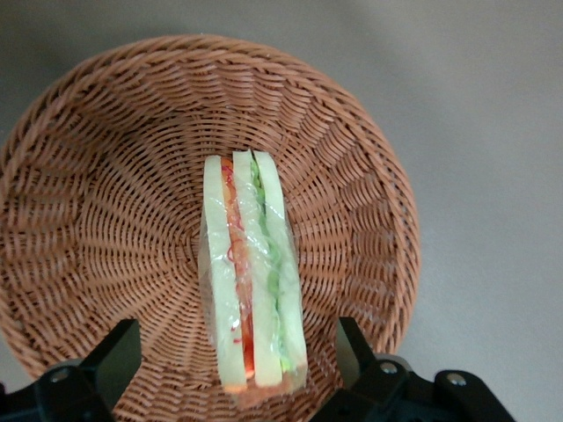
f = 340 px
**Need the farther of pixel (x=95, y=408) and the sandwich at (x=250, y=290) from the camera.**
My answer is the sandwich at (x=250, y=290).

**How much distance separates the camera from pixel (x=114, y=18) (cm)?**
It's 26 cm away.

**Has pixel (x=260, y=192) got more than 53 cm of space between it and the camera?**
no

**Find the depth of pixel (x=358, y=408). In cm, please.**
9 cm from the camera.

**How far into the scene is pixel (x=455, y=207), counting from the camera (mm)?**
I'd estimate 284 mm.

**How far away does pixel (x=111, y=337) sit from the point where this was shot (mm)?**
Its depth is about 128 mm.

